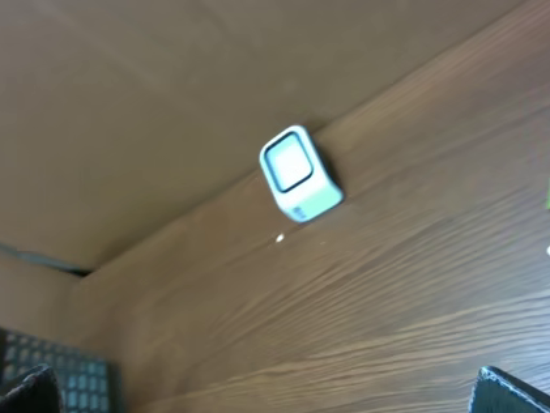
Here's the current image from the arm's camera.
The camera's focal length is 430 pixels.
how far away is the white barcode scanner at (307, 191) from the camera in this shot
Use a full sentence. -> From the lens, the white barcode scanner at (307, 191) is about 64.1 centimeters away.
